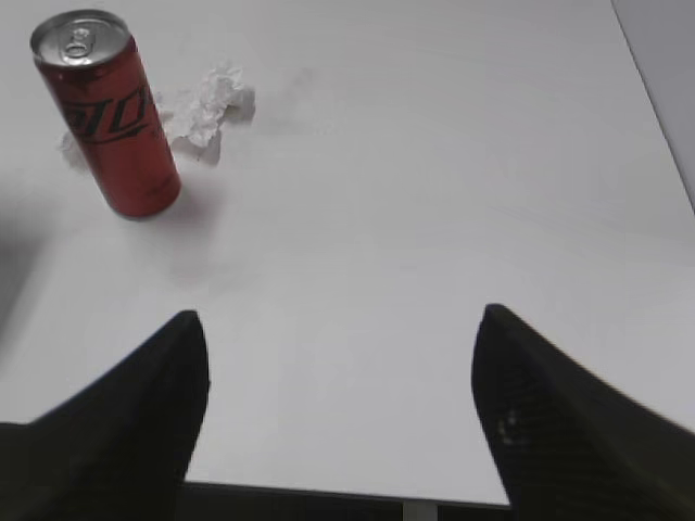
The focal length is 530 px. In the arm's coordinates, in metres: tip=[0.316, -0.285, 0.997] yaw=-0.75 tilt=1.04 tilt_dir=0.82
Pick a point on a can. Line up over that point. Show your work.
Can: at (88, 62)
Going straight down, the gripper lands at: (339, 510)
Offset right in the picture: about -0.135 m
Offset up in the picture: about 0.202 m
Picture right, in the arm's axes = (cos(yaw), sin(yaw)) = (cos(-0.75), sin(-0.75)) = (0.732, -0.682)
Picture up, in the arm's axes = (-sin(yaw), cos(yaw)) = (0.682, 0.732)
Move = offset right * picture right + offset up * picture up = -0.135 * (0.732, -0.682) + 0.202 * (0.682, 0.732) = (0.039, 0.240) m
New position = tip + move = (0.316, -0.285) + (0.039, 0.240) = (0.355, -0.045) m
Distance to move = sqrt(0.039^2 + 0.240^2) = 0.243 m
Lined up to begin with (within 0.02 m)? 0.243 >= 0.02, so no
